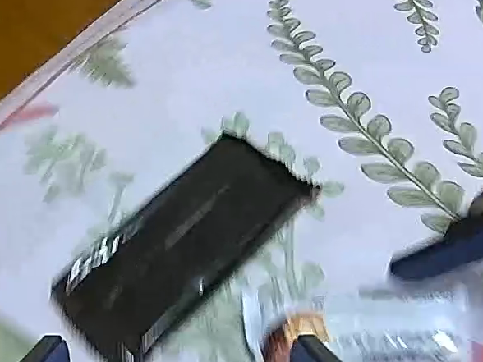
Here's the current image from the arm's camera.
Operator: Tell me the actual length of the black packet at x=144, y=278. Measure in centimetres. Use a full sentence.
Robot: The longest side of the black packet at x=144, y=278 is approximately 12.1 centimeters.
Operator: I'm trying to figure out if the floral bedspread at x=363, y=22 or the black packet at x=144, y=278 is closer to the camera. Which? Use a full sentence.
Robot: Of the floral bedspread at x=363, y=22 and the black packet at x=144, y=278, the shallower in depth is the black packet.
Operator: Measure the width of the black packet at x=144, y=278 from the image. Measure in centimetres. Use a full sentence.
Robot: The true width of the black packet at x=144, y=278 is 5.2 centimeters.
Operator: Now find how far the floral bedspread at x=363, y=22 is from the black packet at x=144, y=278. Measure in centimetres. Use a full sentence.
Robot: Measured point to point, the black packet at x=144, y=278 and the floral bedspread at x=363, y=22 are 21.2 centimeters apart.
